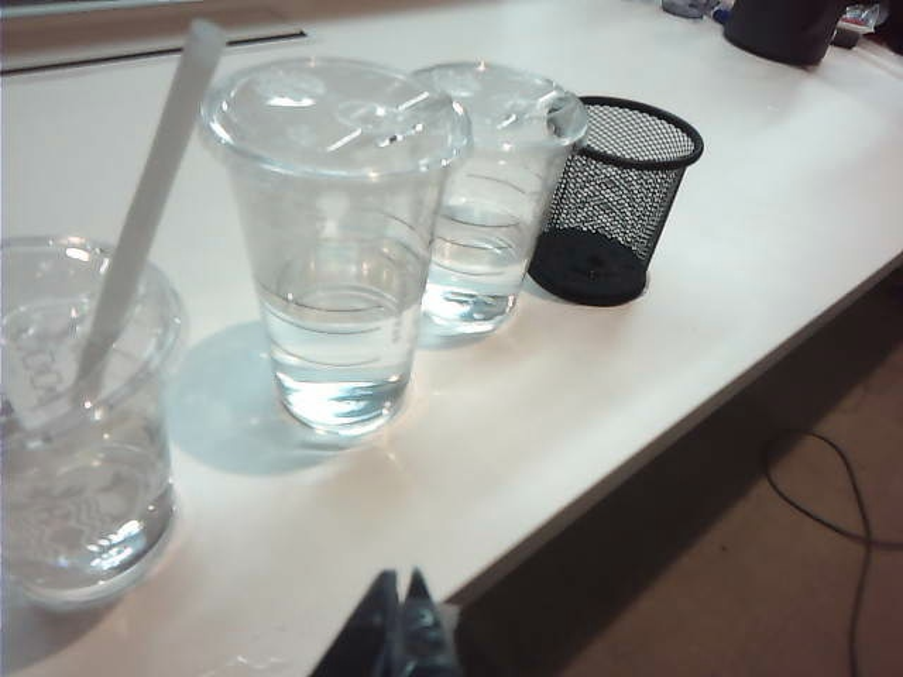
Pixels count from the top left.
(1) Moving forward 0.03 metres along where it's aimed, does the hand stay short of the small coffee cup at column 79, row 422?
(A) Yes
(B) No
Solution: (A) Yes
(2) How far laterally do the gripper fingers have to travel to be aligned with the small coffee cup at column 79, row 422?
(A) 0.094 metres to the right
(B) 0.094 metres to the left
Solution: (B) 0.094 metres to the left
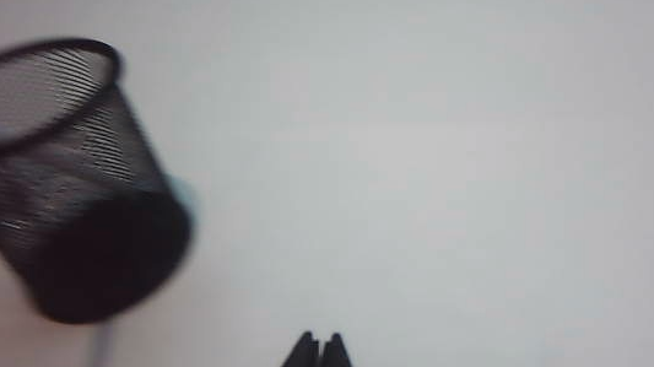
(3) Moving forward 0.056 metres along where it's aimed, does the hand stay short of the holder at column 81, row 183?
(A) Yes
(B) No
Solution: (A) Yes
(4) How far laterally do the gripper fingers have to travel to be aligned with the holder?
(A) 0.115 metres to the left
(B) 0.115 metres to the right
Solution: (A) 0.115 metres to the left
